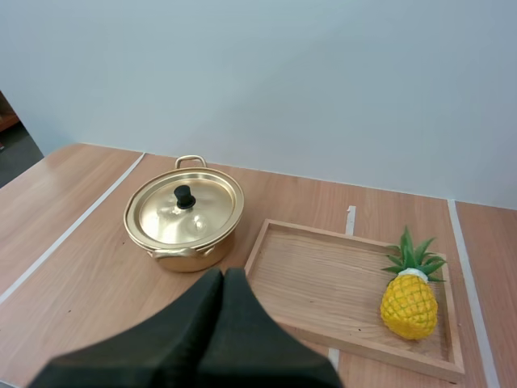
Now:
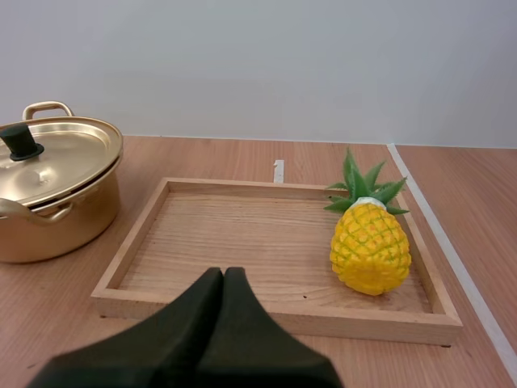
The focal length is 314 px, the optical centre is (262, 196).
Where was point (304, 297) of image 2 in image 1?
[359, 329]
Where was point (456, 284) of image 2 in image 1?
[473, 340]
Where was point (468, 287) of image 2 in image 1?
[483, 344]
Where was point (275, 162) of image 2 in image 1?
[349, 208]
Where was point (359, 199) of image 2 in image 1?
[408, 269]
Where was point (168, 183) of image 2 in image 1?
[269, 224]
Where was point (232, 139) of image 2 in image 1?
[315, 179]
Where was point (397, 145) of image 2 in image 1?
[456, 201]
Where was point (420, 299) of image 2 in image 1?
[441, 347]
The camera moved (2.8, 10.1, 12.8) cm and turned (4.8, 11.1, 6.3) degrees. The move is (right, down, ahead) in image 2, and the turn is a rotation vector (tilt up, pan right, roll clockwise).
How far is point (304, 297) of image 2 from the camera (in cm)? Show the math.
In image 1: (359, 329)
Lens distortion: small
Without the rotation = (359, 329) rotated by (-4.8, -11.1, -6.3) degrees = (313, 346)
Shift in y = 346 − 297 = 49 px
Pixels from centre = 346 − 196 = 150 px
Depth = (focal length × move down − pixels from centre × move ahead) ÷ shift = (314 × 10.1 − 150 × 12.8) ÷ 49 = (3171.4 − 1920) ÷ 49 = 1251.4 ÷ 49 = 25.5 cm
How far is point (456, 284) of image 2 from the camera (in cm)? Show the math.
In image 1: (473, 340)
Lens distortion: small
Without the rotation = (473, 340) rotated by (-4.8, -11.1, -6.3) degrees = (414, 336)
Shift in y = 336 − 284 = 52 px
Pixels from centre = 336 − 196 = 140 px
Depth = (focal length × move down − pixels from centre × move ahead) ÷ shift = (314 × 10.1 − 140 × 12.8) ÷ 52 = (3171.4 − 1792) ÷ 52 = 1379.4 ÷ 52 = 26.5 cm
